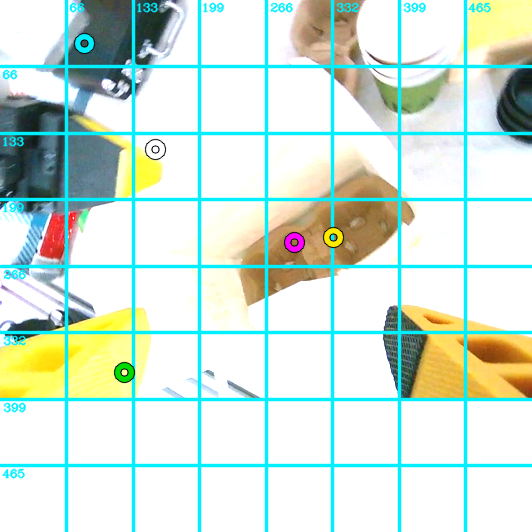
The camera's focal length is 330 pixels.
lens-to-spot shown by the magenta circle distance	0.395 meters
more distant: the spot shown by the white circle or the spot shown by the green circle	the spot shown by the white circle
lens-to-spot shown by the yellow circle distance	0.381 meters
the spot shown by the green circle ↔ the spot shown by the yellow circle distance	0.324 meters
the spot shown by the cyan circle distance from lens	0.630 meters
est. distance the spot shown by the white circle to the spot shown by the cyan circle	0.549 meters
